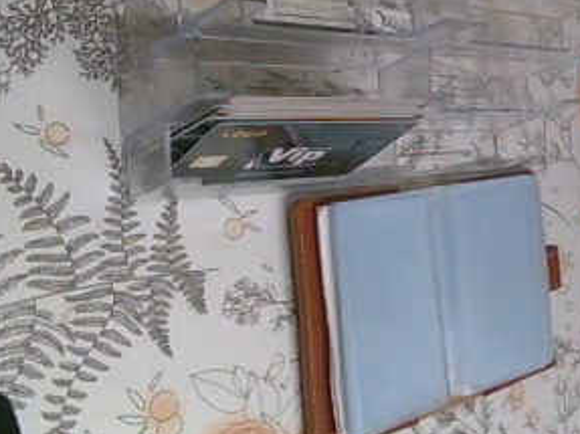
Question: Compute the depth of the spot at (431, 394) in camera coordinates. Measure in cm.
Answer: 34.4 cm.

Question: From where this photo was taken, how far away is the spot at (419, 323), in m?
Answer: 0.340 m.

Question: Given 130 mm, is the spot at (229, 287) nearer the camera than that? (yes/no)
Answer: No.

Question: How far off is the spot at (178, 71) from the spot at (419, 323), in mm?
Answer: 147 mm.

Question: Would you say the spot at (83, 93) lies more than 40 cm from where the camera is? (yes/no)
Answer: No.

